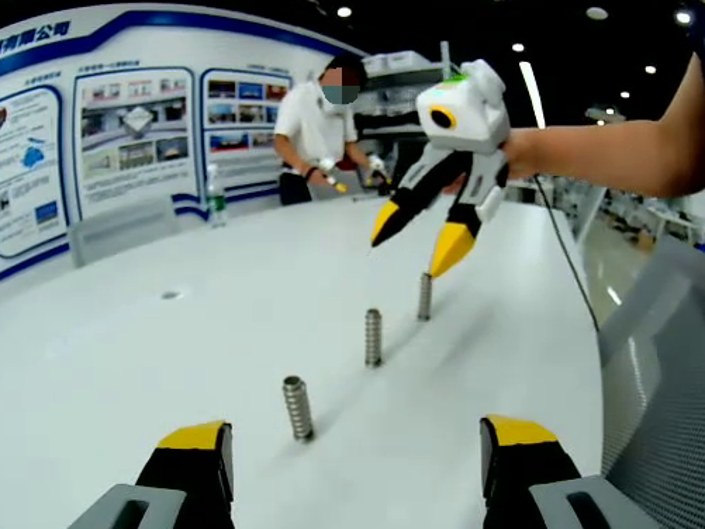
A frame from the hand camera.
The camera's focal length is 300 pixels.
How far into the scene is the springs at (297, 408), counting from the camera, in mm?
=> I'd say 180 mm.
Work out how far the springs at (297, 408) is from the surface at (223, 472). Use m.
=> approx 0.11 m
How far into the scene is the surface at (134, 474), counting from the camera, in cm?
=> 13 cm.
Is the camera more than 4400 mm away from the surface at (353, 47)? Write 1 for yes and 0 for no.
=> 0
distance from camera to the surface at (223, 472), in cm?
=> The depth is 7 cm.
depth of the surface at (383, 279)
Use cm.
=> The surface at (383, 279) sits about 47 cm away.
